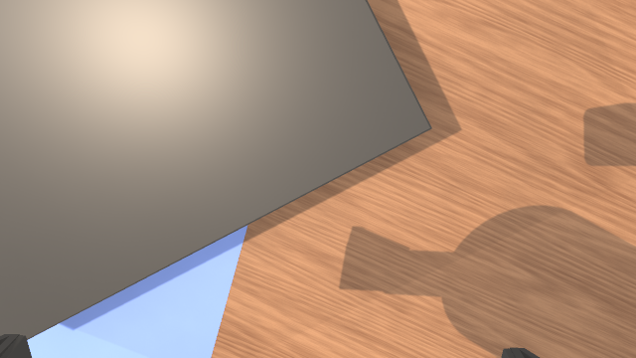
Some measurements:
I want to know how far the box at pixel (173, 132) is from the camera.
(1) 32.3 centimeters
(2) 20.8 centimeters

2

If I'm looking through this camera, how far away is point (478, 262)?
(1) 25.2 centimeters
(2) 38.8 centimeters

1

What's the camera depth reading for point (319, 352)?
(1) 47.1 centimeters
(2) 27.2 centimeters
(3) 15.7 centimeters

2

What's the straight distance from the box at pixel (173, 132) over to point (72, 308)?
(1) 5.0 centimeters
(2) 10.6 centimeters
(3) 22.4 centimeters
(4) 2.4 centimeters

2

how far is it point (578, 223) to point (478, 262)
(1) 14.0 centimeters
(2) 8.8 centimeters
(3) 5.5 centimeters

3

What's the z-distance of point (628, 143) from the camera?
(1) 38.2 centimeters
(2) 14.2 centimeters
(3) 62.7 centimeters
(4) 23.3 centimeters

4

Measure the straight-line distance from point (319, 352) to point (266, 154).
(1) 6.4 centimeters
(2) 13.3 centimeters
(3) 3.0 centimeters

2

